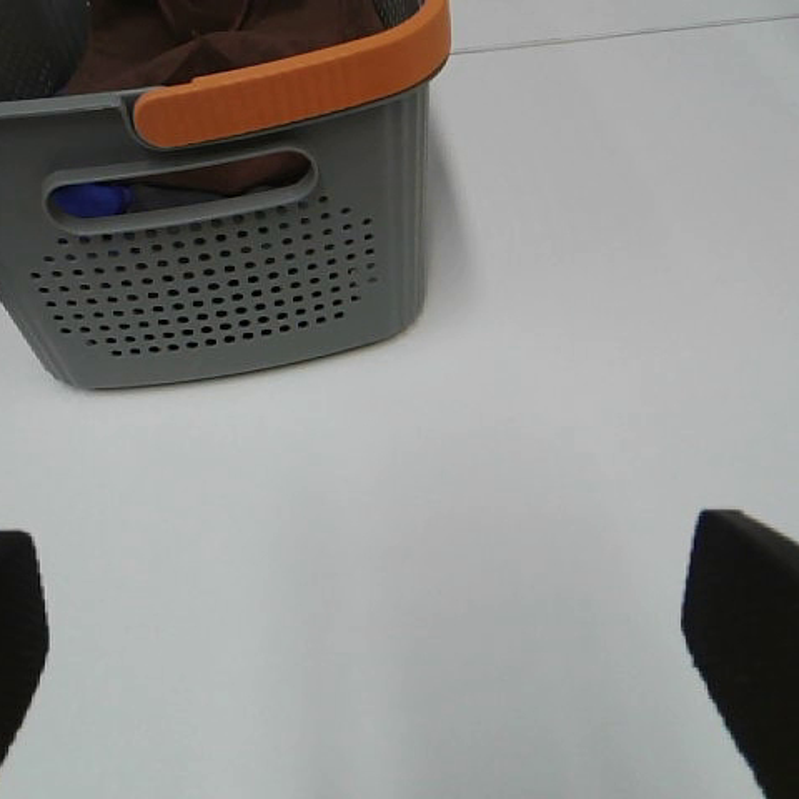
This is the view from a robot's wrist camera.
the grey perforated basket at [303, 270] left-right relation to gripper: left
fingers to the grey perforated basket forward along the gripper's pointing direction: 30.7 centimetres
